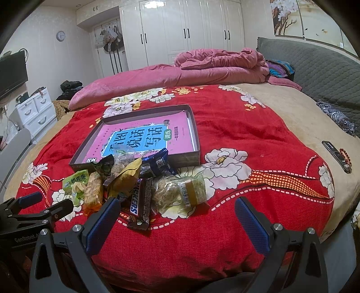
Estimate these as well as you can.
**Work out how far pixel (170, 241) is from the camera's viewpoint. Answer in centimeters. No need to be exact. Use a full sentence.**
The distance from the camera to pixel (170, 241) comes out to 16 centimetres.

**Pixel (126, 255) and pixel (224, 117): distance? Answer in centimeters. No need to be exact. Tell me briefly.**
Between pixel (126, 255) and pixel (224, 117), the distance is 38 centimetres.

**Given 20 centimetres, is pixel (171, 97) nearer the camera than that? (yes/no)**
no

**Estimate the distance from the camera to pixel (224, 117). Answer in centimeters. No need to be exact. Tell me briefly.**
The camera is separated from pixel (224, 117) by 36 centimetres.

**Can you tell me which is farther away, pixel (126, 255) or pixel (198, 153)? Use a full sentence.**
Of pixel (126, 255) and pixel (198, 153), the more distant from the viewpoint is pixel (198, 153).

